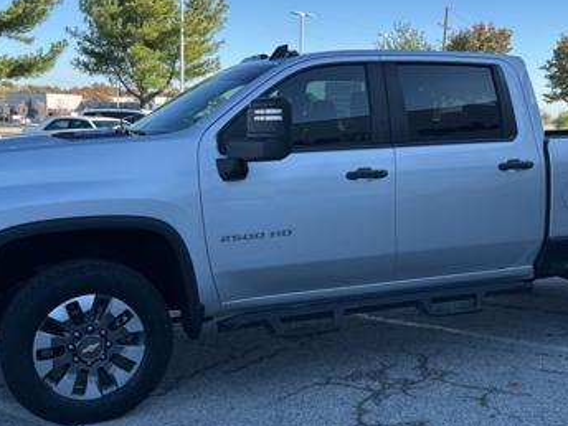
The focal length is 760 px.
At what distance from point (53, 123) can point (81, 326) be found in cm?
1456

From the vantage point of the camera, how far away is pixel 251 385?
467 cm

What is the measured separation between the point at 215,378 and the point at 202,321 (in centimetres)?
73

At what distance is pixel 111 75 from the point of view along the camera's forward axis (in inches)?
1454

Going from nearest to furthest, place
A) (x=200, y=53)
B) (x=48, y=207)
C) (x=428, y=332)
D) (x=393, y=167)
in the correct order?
(x=48, y=207)
(x=393, y=167)
(x=428, y=332)
(x=200, y=53)

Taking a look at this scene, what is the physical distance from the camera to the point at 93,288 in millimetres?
3936

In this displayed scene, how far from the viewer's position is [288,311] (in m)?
4.32

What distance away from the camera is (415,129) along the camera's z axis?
15.2ft

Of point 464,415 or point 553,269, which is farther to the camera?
point 553,269

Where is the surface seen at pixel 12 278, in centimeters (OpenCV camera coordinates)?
(-146, 35, 414)

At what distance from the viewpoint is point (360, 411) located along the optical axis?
4.18m

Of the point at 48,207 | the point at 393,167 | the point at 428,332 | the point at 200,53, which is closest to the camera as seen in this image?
the point at 48,207

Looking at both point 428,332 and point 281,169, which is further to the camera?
point 428,332

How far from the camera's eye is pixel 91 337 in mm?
3969

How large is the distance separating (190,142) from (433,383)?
2.08 metres

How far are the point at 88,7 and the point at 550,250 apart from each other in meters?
34.2

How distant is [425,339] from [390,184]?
1630 millimetres

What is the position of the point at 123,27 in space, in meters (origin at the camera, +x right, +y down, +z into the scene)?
(-7.41, -8.56, 35.34)

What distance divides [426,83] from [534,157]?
0.87 m

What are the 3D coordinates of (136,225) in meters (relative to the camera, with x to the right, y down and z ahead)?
(-0.76, 0.06, 3.92)

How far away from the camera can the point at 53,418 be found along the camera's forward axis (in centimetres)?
397

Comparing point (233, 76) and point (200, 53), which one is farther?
point (200, 53)

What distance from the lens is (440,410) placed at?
4180 mm
